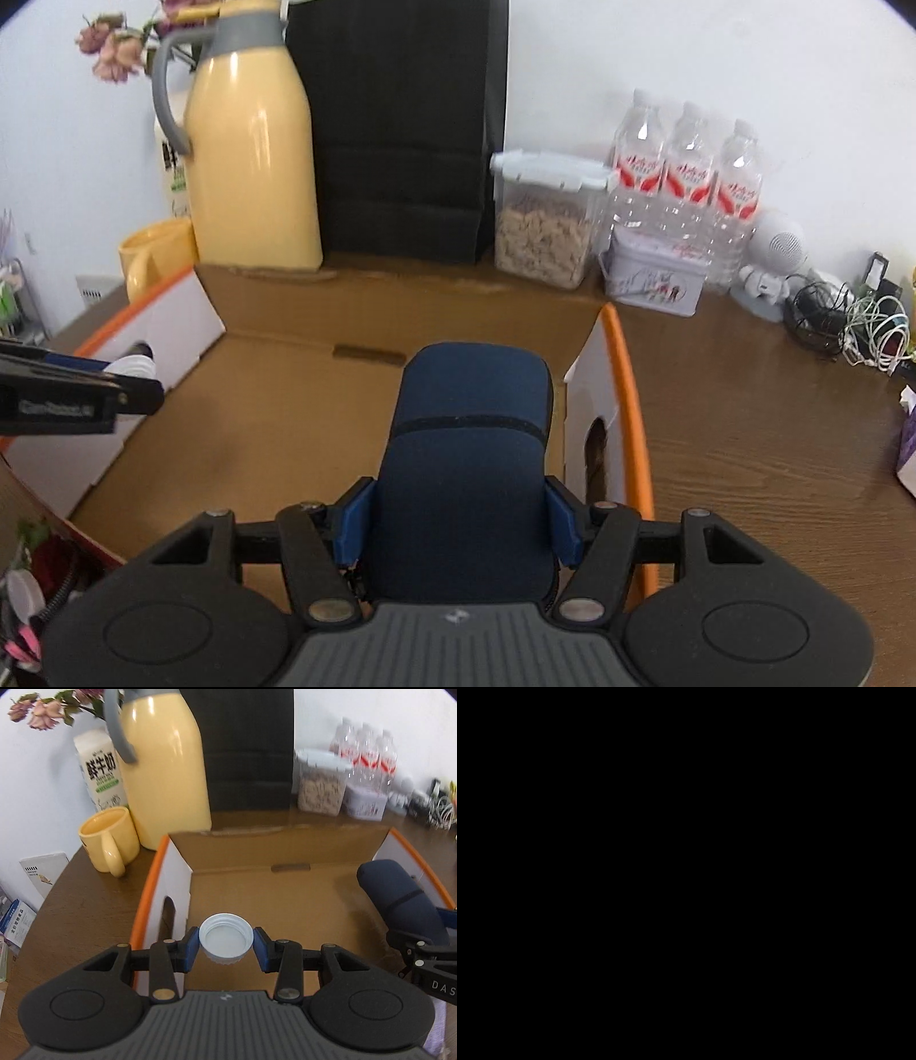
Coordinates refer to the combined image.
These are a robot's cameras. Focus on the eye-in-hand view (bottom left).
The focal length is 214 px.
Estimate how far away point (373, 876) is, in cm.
19.3
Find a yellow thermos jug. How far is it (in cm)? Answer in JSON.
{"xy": [162, 765], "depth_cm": 25.5}
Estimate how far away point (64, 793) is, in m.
0.510
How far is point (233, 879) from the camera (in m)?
0.285
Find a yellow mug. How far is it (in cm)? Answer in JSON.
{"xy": [109, 837], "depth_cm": 26.7}
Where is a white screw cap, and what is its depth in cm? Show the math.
Position in the image: (226, 936)
Edges: (206, 954), (244, 919)
Size in pixels = sqrt((244 - 206)**2 + (954 - 919)**2) = 52 px
True size ~ 3.3 cm
Depth = focal length * true size / size in pixels = 214 * 3.3 / 52 = 13.6 cm
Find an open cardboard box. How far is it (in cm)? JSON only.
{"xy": [285, 888], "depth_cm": 27.0}
